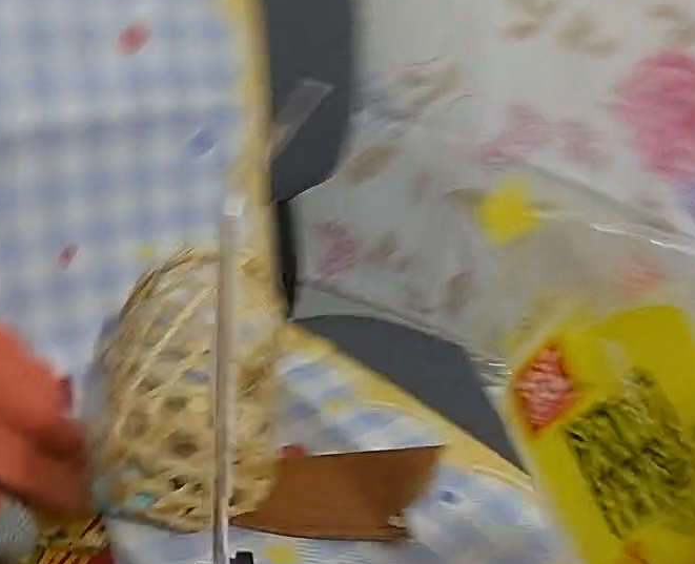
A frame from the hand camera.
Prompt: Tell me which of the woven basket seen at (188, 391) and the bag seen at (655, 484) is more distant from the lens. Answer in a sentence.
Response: Measured from the camera, the farther of the woven basket seen at (188, 391) and the bag seen at (655, 484) is the woven basket.

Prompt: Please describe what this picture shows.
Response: A slightly blurred view shows a woven basket and a brown scrap on a blue and white checked cloth, with a floral-patterned material and clear plastic packaging bearing a yellow label to the right.

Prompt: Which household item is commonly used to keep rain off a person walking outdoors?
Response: An umbrella

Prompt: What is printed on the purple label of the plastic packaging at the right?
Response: The label is yellow, not purple.

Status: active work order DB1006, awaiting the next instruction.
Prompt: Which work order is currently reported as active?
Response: DB1006

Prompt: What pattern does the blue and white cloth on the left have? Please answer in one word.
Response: Checked

